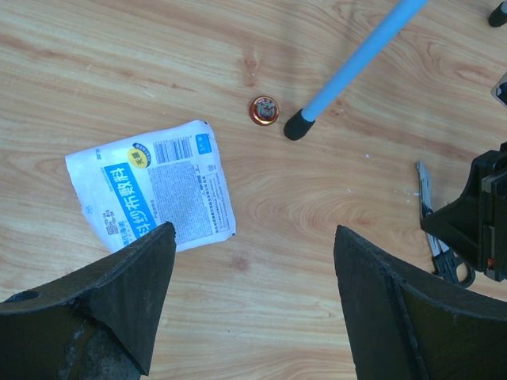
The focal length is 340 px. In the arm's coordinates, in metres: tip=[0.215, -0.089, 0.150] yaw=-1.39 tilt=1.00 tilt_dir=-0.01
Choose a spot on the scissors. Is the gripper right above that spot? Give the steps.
Scissors: pixel (446, 260)
Spot straight below the gripper: (205, 227)
Offset right in the picture ≈ 0.256 m
Offset up in the picture ≈ -0.033 m
Picture right, in the arm's axes = (cos(yaw), sin(yaw)) = (cos(-1.39), sin(-1.39)) = (0.180, -0.984)
Picture up, in the arm's axes = (-sin(yaw), cos(yaw)) = (0.984, 0.180)
Move = offset right * picture right + offset up * picture up = 0.256 * (0.180, -0.984) + (-0.033) * (0.984, 0.180) = (0.014, -0.258) m
New position = tip + move = (0.215, -0.089) + (0.014, -0.258) = (0.229, -0.347) m
Distance to move = sqrt(0.014^2 + (-0.258)^2) = 0.258 m
Lined up (within 0.02 m)? 0.258 >= 0.02, so no
